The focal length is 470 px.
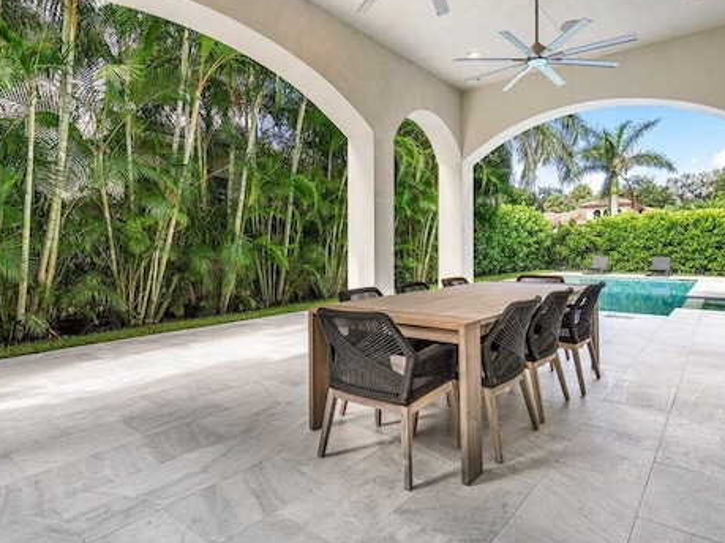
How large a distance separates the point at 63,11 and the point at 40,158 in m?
1.53

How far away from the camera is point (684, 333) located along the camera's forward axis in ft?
17.2

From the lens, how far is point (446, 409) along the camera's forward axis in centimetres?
295

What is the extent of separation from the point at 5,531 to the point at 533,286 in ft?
11.3

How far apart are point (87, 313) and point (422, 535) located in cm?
470

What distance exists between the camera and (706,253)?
13.0 m

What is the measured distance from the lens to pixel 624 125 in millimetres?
16840

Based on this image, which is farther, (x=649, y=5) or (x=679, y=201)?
(x=679, y=201)

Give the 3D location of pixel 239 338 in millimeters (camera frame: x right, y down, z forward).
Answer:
(-1321, 719, 5039)

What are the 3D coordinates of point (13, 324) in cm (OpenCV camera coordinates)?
(-332, 50, 447)

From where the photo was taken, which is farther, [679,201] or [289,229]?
[679,201]

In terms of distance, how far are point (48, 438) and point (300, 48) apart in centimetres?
385

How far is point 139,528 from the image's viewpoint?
1718mm

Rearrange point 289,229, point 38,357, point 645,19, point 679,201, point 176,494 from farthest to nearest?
point 679,201 → point 289,229 → point 645,19 → point 38,357 → point 176,494

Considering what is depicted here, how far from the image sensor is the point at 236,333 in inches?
208

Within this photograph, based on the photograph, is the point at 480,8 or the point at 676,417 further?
the point at 480,8

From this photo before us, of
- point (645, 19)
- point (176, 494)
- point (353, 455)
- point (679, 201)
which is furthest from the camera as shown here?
point (679, 201)

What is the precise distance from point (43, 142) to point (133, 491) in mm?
3887

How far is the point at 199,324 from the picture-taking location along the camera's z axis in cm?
571

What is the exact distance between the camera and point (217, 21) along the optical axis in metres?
3.97

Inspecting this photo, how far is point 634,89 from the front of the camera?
576 centimetres

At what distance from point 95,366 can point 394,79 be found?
4.56 metres

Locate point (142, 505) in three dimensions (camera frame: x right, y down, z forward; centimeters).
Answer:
(-87, 93, 187)
